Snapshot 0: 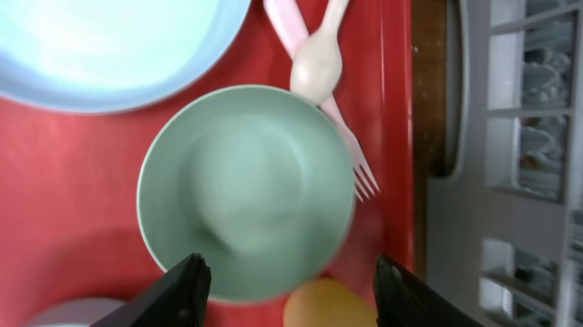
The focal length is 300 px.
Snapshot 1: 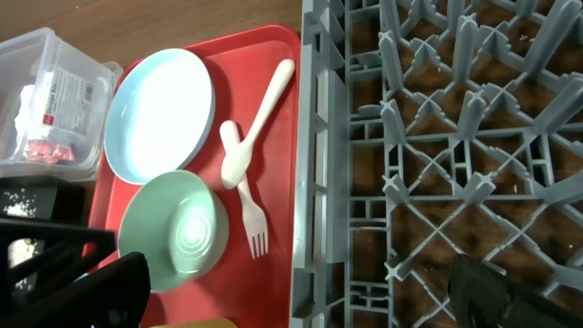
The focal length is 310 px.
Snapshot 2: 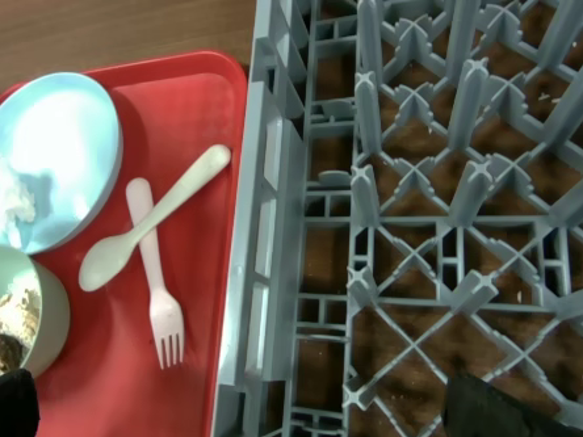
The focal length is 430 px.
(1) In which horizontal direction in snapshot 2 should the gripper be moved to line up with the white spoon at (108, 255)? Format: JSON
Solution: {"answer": "left"}
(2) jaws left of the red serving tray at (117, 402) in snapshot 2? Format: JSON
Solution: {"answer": false}
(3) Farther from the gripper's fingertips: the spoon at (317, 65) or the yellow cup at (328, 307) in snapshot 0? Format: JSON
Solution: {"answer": "spoon"}
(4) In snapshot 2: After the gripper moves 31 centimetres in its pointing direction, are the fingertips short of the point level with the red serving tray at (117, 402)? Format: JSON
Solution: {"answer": false}
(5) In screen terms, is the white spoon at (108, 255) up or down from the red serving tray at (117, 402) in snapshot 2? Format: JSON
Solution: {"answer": "up"}
